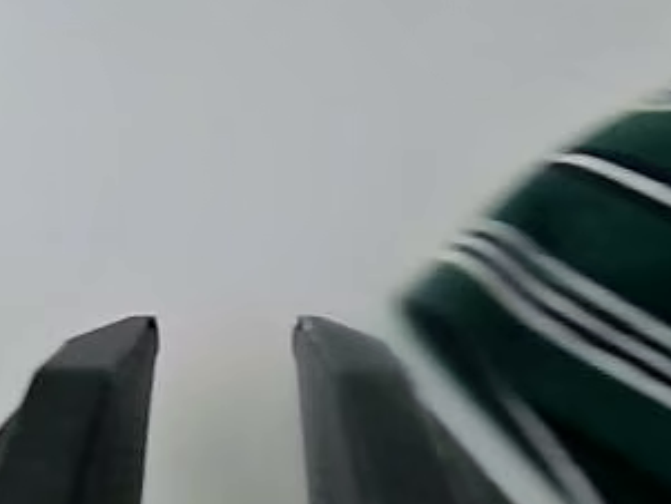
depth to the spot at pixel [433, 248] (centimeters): 13.7
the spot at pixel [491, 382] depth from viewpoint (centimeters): 11.7
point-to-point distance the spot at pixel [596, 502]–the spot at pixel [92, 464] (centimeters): 8.3
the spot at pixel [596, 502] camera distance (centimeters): 11.3
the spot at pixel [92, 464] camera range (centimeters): 6.1
